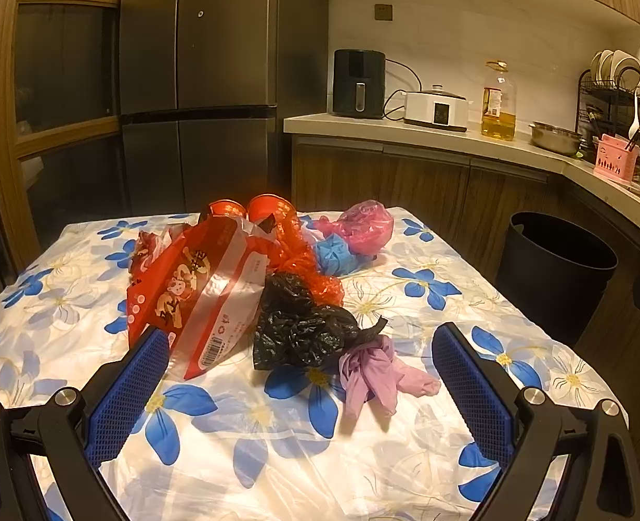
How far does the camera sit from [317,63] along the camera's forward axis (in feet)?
3.992

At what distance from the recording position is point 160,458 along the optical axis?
180 mm

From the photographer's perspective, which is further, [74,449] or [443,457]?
[443,457]

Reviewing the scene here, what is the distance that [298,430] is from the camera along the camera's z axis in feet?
0.753

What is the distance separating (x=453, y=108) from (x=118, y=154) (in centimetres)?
144.0

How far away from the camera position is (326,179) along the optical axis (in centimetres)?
108.4

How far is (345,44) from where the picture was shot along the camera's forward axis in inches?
50.96

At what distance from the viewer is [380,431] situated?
240 millimetres

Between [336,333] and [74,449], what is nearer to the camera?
[74,449]

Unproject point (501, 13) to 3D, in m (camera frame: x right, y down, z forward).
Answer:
(0.896, -1.137, 1.000)

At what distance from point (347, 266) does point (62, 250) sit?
48.9 cm

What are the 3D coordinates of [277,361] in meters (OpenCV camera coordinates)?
(-0.034, 0.084, 0.257)

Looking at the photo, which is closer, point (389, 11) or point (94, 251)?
point (94, 251)

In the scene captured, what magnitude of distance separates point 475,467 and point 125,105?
146.2 cm

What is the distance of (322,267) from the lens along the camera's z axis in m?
0.396

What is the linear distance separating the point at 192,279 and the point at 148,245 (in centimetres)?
14.5

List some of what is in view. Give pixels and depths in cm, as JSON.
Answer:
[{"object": "pink glove", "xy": [374, 377], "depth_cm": 26.7}, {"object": "crumpled black plastic bag", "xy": [301, 325], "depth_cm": 26.2}, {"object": "blue glove", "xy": [335, 254], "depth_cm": 41.1}, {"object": "tabletop", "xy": [249, 462], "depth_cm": 19.6}, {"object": "red plastic bag", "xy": [296, 244], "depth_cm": 36.2}, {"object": "pink plastic bag", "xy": [366, 220], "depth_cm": 45.4}]

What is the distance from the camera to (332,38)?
1295 mm
